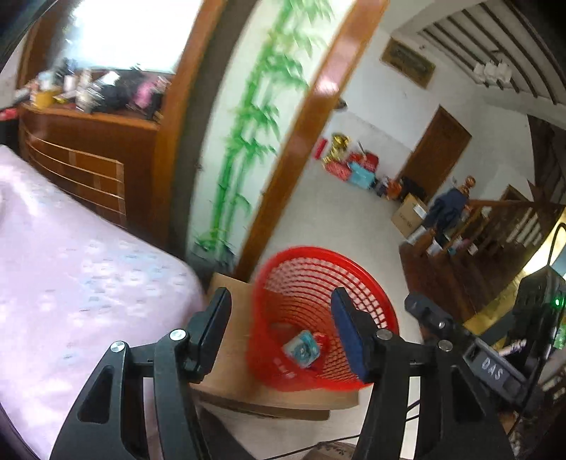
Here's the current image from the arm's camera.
[request] I need to know: is pixel (190, 350) over 15 centimetres from the camera? (Y/N)
[reply] N.
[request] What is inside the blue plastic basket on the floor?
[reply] The basket is red rather than blue, and it holds a few small items, including a pale bluish one.
[request] What is the depth value of the pale tiled floor at (325, 219) in cm?
[reply] 218.0
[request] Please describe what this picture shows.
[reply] The picture shows a tilted view of a home interior, with black gripper fingers in front of a red basket, a pale patterned cloth to the left, a glass panel decorated with green bamboo, and a person near a staircase in the background.
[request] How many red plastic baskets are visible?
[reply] There is one red plastic basket visible.
